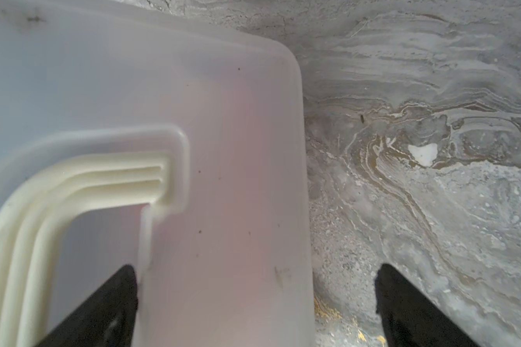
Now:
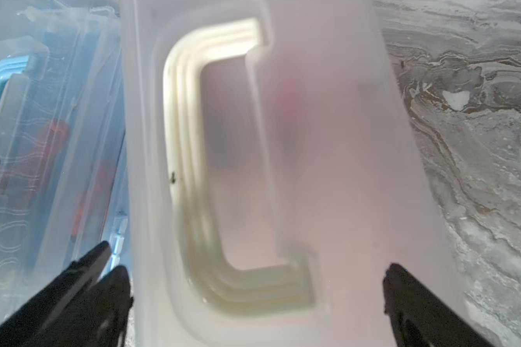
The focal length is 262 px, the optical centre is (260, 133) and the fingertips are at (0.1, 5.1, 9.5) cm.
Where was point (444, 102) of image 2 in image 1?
[411, 158]
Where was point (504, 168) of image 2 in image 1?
[484, 229]
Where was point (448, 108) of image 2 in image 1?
[416, 165]
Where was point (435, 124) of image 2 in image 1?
[405, 184]
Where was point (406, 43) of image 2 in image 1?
[364, 94]
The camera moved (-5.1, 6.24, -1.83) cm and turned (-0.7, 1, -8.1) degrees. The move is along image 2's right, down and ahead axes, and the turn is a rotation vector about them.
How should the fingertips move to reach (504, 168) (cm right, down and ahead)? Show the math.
In image 1: (484, 229)
Lens distortion: small
Without the rotation = (484, 229) rotated by (0.7, -1, 8.1) degrees = (460, 254)
Shift in y = 254 - 168 = 86 px
Pixels from centre = 254 - 133 = 121 px
Depth = (focal length * move down - pixels from centre * move ahead) / shift = (262 * 6.24 - 121 * (-1.83)) / 86 = (1634.88 - (-221.43)) / 86 = 1856.31 / 86 = 21.6 cm
Right of the camera ≈ 20.3 cm
Down from the camera ≈ 2.7 cm
Offset = (right, down, depth) - fingertips = (20.3, 2.7, 21.6) - (0.1, 5.1, 9.5) = (20.2, -2.4, 12.1) cm
Between the fingers? no
